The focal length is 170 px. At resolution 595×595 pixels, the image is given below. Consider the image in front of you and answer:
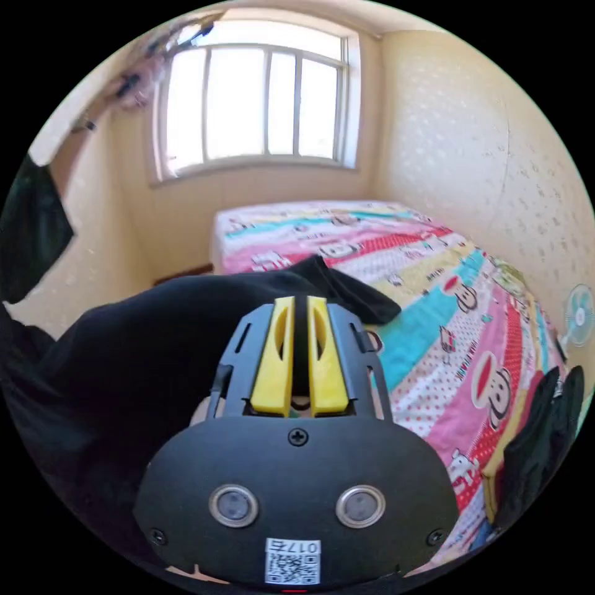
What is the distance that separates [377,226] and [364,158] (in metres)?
1.330

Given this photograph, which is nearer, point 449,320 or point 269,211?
point 449,320

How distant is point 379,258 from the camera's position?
553 millimetres

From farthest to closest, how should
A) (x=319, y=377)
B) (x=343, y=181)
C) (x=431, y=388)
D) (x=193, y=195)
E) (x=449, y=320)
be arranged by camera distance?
1. (x=343, y=181)
2. (x=193, y=195)
3. (x=449, y=320)
4. (x=431, y=388)
5. (x=319, y=377)

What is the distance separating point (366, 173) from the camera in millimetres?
1489

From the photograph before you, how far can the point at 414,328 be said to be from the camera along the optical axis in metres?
0.347

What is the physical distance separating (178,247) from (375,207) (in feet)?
5.300

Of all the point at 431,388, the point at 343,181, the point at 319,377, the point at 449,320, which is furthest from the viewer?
the point at 343,181

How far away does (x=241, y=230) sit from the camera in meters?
0.646

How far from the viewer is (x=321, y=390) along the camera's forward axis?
0.210 ft

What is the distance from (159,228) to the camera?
3.537 feet

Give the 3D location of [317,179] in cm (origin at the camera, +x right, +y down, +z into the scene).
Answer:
(18.6, -116.6, 137.5)

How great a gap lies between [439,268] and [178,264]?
1.830 m

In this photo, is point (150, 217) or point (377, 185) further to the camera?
point (377, 185)

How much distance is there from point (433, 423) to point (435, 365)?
129 mm

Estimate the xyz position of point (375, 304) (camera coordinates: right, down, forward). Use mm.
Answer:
(173, 0, 362)

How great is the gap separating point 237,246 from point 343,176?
1562 millimetres

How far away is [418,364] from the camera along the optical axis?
0.286 meters

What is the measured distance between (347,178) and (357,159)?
252 mm

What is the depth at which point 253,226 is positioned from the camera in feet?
2.198

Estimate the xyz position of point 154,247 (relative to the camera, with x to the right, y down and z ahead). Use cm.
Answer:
(-121.7, -48.5, 114.2)

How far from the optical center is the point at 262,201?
1.320 m

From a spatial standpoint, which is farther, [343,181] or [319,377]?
[343,181]
